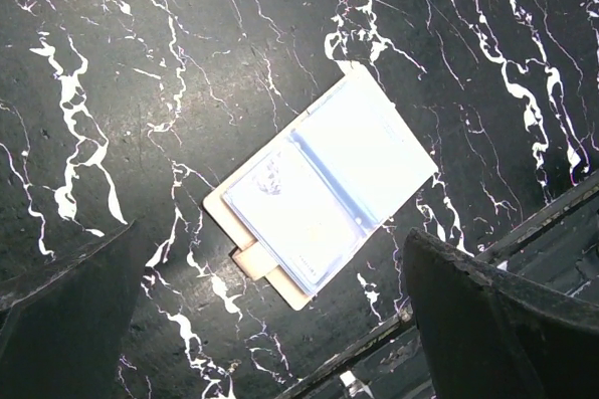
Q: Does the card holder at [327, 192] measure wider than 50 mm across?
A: Yep
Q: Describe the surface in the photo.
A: Black marble-patterned surface with white veins
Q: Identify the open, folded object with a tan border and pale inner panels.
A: It looks like an open card holder or small wallet with clear or pale sleeves inside.
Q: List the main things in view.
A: Open card holder, black marbled surface, dark gripper fingers
